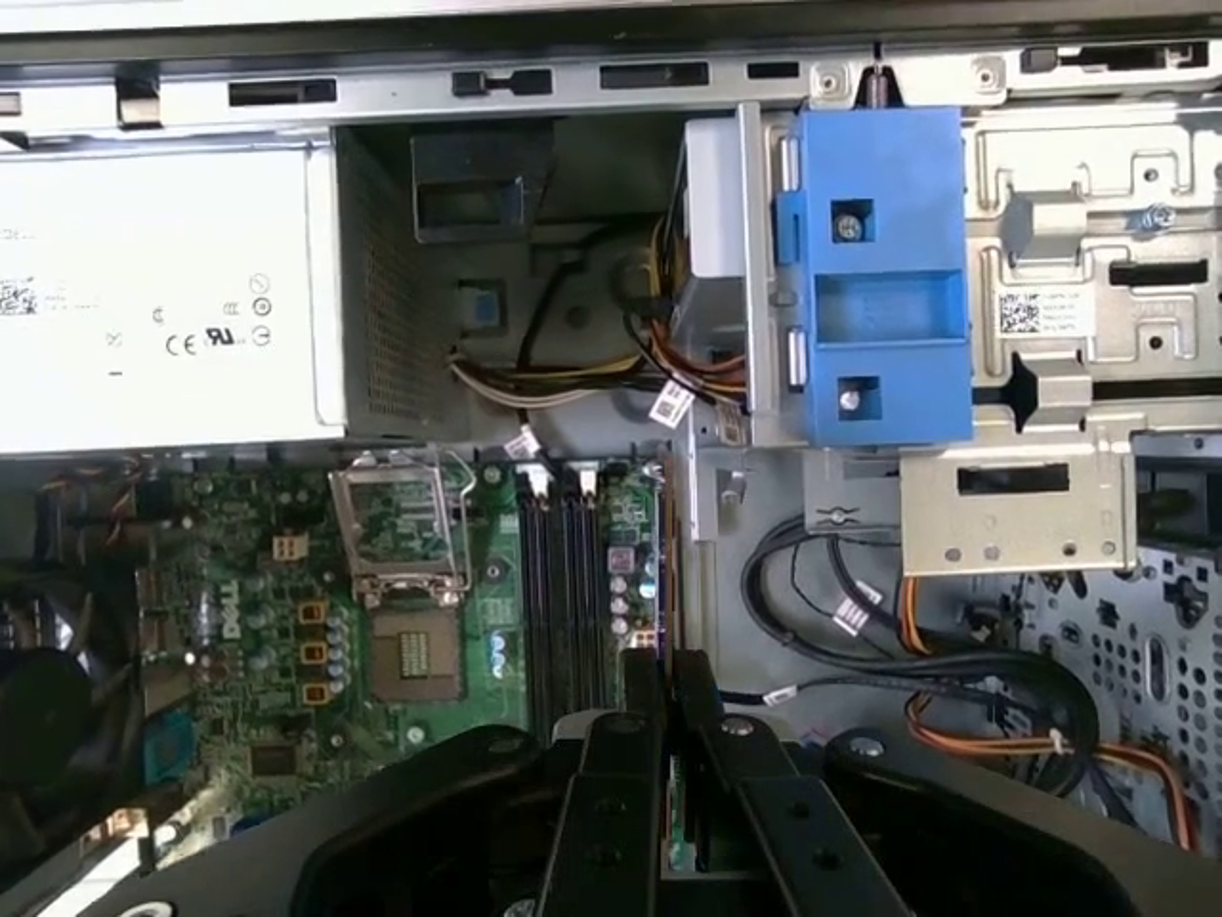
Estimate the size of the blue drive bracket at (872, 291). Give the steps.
Physical size ≈ 8.1 cm
Opposite edges: (866, 109), (878, 443)
Apparent size = √((878 − 866)² + (443 − 109)²) = 334 px
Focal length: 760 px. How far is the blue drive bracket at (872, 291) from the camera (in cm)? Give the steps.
Depth = focal length × physical size / apparent size = 760 × 8.1 / 334 = 18.4 cm
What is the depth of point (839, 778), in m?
0.105
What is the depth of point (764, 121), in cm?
19.1
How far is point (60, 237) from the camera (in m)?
0.196
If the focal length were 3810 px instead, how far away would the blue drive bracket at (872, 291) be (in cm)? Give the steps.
Depth = focal length × physical size / apparent size = 3810 × 8.1 / 334 = 92.4 cm
